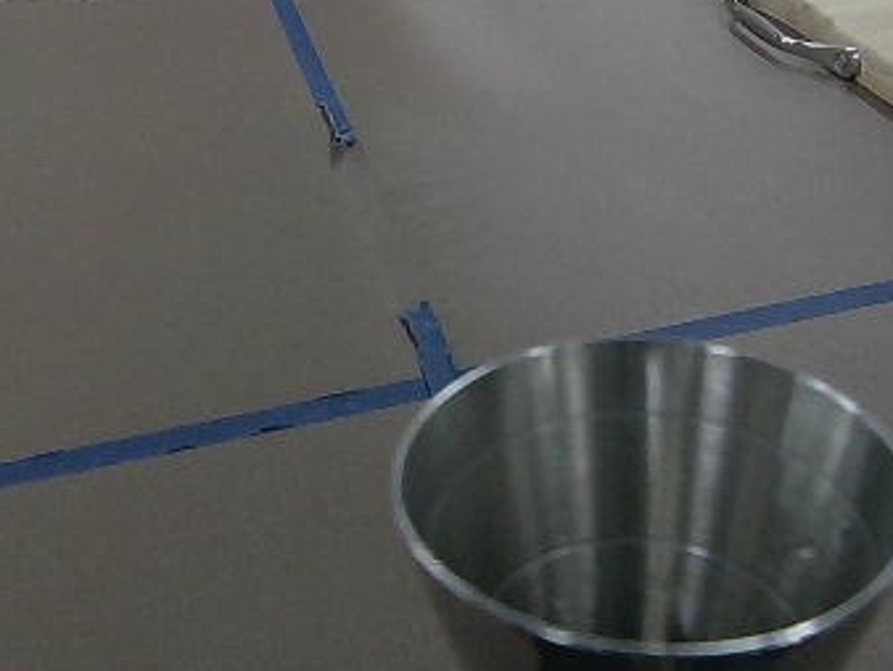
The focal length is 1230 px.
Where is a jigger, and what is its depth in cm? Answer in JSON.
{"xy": [659, 532], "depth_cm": 22.0}
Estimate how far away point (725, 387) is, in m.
0.219
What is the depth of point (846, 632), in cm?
17.0
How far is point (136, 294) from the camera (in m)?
0.380
